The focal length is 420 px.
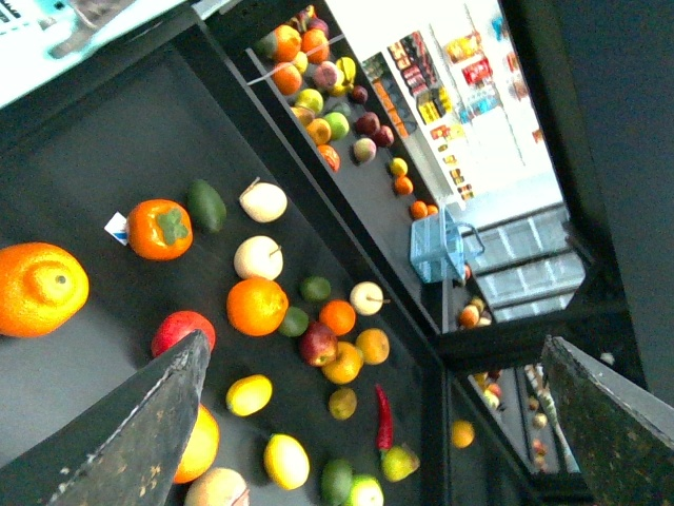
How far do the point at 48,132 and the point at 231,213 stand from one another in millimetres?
312

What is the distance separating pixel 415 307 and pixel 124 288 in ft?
3.096

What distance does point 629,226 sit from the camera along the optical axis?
0.439m

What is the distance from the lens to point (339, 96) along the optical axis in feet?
4.771

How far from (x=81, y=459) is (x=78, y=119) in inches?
24.50

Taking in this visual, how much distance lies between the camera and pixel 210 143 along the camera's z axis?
77.4cm

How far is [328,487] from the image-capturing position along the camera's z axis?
2.462 feet

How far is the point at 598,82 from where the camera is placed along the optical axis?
13.82 inches

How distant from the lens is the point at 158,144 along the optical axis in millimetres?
665

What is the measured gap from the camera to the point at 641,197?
1.353 ft

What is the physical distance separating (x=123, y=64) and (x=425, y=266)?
125.0cm

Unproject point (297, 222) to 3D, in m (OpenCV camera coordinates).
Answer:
(-0.089, -0.078, 0.963)

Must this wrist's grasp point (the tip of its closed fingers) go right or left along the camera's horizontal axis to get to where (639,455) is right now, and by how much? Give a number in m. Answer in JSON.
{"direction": "right", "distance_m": 0.043}

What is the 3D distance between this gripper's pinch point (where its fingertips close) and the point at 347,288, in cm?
97.3

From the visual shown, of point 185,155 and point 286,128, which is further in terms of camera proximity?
point 286,128

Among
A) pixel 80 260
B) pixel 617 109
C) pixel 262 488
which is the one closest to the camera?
pixel 617 109

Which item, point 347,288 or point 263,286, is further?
point 347,288

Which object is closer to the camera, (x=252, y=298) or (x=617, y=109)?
(x=617, y=109)

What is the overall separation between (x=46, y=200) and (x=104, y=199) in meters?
0.073

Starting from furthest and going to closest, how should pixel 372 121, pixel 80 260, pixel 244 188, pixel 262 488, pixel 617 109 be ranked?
pixel 372 121
pixel 244 188
pixel 262 488
pixel 80 260
pixel 617 109

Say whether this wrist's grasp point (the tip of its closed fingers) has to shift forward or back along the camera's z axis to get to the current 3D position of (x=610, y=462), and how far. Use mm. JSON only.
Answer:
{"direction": "back", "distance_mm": 23}

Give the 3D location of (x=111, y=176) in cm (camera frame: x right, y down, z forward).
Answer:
(-31.2, -11.1, 57.7)

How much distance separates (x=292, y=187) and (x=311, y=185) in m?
0.044

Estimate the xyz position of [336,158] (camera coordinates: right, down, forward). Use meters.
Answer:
(0.000, -0.267, 1.140)

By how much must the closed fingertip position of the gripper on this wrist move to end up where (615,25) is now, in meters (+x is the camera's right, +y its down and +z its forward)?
(0.207, -0.200, 0.221)

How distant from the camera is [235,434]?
2.067 feet

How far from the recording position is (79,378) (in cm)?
46.9
